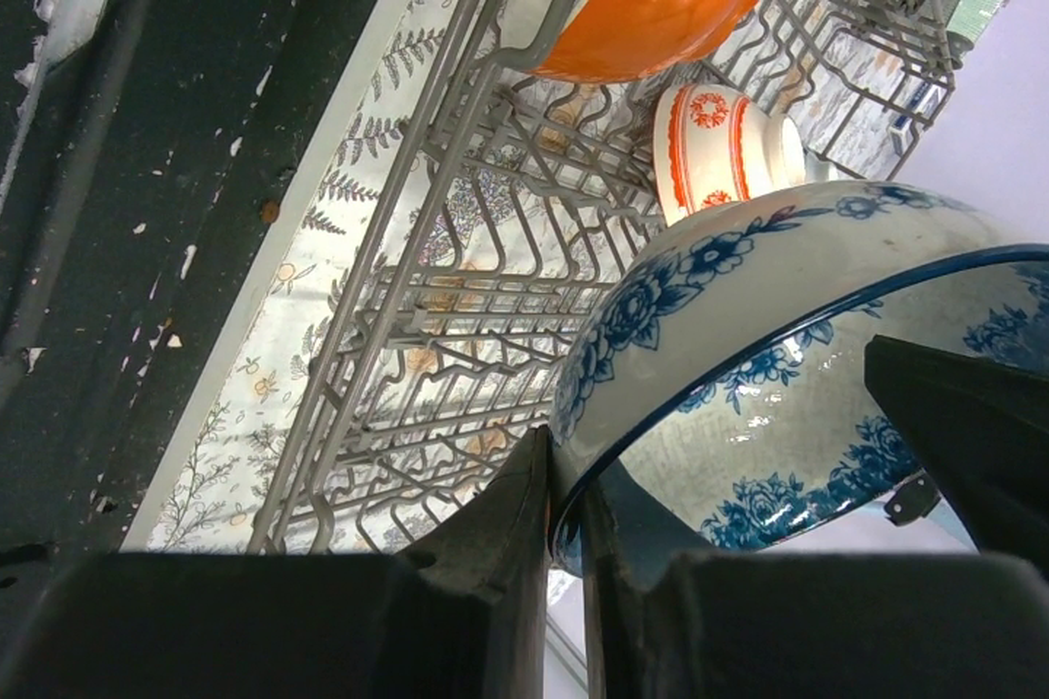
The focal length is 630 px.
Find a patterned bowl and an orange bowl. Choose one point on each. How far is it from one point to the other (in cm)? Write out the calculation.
Patterned bowl: pixel (791, 425), depth: about 18.5 cm
Orange bowl: pixel (628, 37), depth: about 18.6 cm
Offset in the image plane: about 12.5 cm
Depth offset = 18.6 - 18.5 = 0.1 cm
Distance = sqrt(offset in the image plane^2 + depth offset^2) = sqrt(12.5^2 + 0.1^2) = 12.5 cm
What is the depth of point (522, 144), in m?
0.31
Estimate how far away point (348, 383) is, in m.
0.34
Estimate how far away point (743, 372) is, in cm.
18.3
